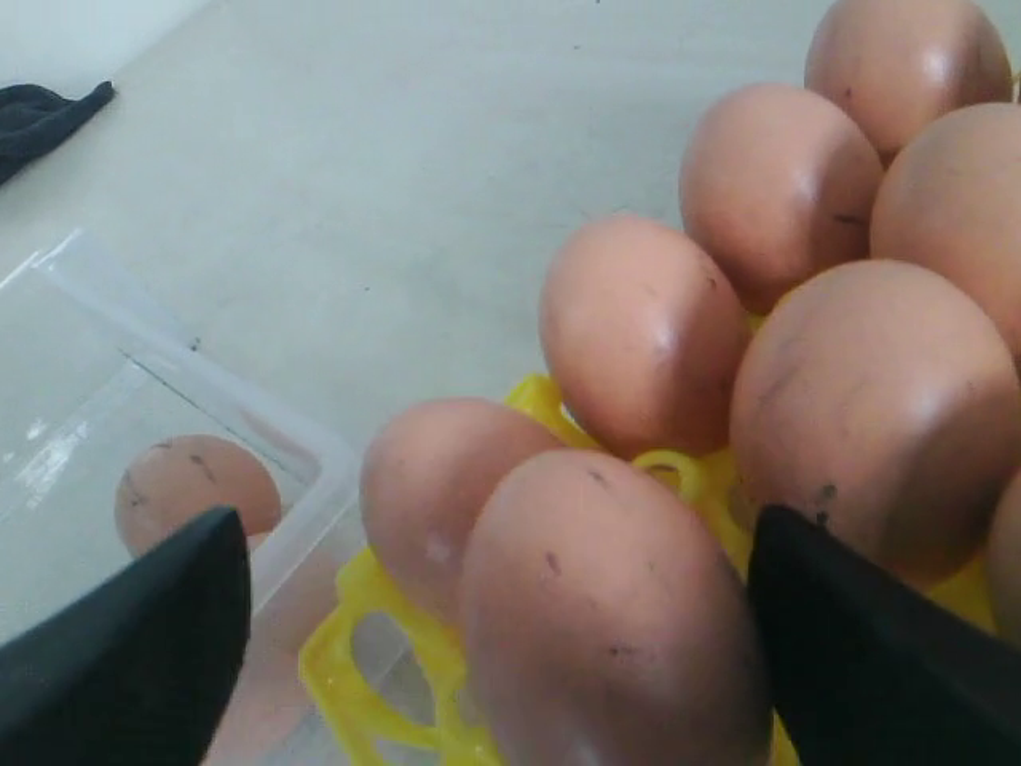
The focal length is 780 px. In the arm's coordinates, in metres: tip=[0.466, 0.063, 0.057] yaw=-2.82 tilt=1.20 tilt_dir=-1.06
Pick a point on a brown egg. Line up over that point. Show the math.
Brown egg: pixel (614, 615)
Going straight down, the gripper lands at: (646, 726)
Offset right in the image ≈ 0.020 m (measured in the arm's xy plane; from this camera angle, the point appears left of the landing spot)
Offset up in the image ≈ -0.019 m (measured in the arm's xy plane; from this camera angle, the point appears above the landing spot)
Image right, in the arm's axes = (cos(yaw), sin(yaw)) = (cos(-2.82), sin(-2.82)) = (-0.949, -0.316)
Image up, in the arm's axes = (-sin(yaw), cos(yaw)) = (0.316, -0.949)
Move = offset right · image right + offset up · image up = 0.020 · (-0.949, -0.316) + (-0.019) · (0.316, -0.949) = (-0.025, 0.012) m
Goal = tip + move = (0.466, 0.063) + (-0.025, 0.012) = (0.441, 0.075) m
Length of the move = √((-0.025)² + 0.012²) = 0.028 m
Already lined up (within 0.02 m)? 0.028 ≥ 0.02, so no
